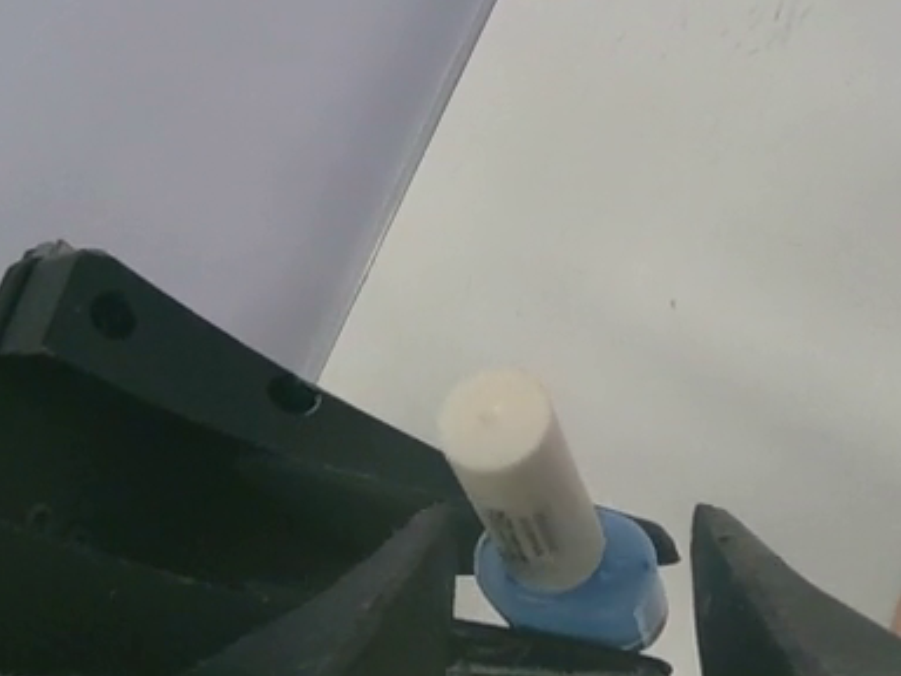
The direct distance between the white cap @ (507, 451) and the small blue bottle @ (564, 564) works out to 3.6 cm.
